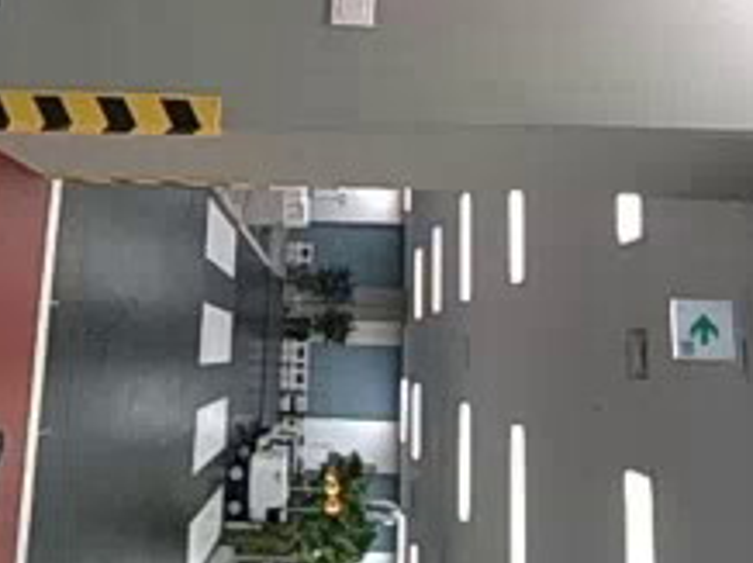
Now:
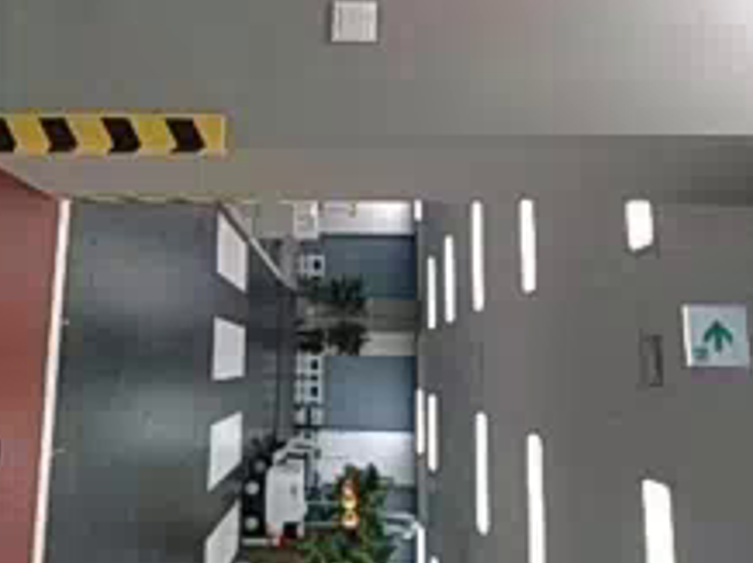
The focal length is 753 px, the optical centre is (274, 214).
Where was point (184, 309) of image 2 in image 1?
[172, 293]
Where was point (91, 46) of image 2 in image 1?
[88, 24]
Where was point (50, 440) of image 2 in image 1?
[37, 420]
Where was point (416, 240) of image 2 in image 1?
[404, 230]
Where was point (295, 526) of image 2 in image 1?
[278, 512]
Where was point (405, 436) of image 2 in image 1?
[389, 425]
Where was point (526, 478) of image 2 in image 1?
[509, 468]
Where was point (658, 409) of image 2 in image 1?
[642, 402]
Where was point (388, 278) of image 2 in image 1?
[376, 267]
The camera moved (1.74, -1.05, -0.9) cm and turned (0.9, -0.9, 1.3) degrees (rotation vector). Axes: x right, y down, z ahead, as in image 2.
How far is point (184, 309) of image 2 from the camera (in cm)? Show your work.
In image 1: (172, 293)
Lens distortion: small
Corrected for the turn = (172, 293) rotated by (-0.9, 0.9, -1.3) degrees = (186, 307)
Shift in x = 186 - 184 = 2 px, too small to triangulate
Depth ≈ 550.2 cm
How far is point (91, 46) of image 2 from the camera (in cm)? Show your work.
In image 1: (88, 24)
Lens distortion: small
Corrected for the turn = (88, 24) rotated by (-0.9, 0.9, -1.3) degrees = (97, 41)
Shift in x = 97 - 91 = 6 px, too small to triangulate
Depth ≈ 219.9 cm
